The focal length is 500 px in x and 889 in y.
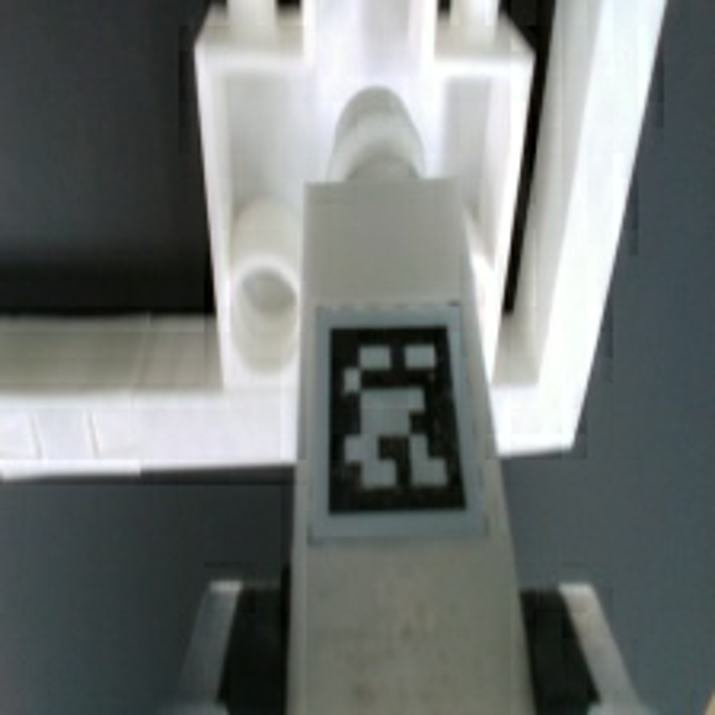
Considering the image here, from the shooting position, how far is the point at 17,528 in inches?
9.18

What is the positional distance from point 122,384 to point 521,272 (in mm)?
156

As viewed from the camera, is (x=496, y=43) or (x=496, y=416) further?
(x=496, y=416)

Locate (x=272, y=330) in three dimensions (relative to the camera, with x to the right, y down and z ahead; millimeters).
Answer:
(-35, -5, 194)

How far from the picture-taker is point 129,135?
0.595 feet

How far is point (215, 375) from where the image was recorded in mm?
188

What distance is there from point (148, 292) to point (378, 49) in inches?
4.13

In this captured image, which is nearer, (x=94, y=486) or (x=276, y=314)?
(x=276, y=314)

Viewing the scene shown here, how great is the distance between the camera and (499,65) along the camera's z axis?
0.512 feet

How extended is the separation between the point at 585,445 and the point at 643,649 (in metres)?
0.11

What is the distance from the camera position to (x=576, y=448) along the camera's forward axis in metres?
0.25

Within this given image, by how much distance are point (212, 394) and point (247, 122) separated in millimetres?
57

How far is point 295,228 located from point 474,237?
6.7 centimetres

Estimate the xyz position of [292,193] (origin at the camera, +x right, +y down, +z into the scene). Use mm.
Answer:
(-27, -34, 190)

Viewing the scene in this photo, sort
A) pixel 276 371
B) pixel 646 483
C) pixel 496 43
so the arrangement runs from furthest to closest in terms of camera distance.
pixel 646 483, pixel 276 371, pixel 496 43

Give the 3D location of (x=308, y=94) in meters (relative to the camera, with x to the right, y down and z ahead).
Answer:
(-0.019, -0.052, 0.180)

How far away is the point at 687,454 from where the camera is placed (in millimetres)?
255

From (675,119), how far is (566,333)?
66 mm

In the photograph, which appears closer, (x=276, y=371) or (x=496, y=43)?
(x=496, y=43)

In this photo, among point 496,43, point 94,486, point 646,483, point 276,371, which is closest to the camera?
point 496,43

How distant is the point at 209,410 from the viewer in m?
0.19

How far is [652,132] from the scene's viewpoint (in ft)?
0.65

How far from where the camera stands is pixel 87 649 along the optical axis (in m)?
0.26
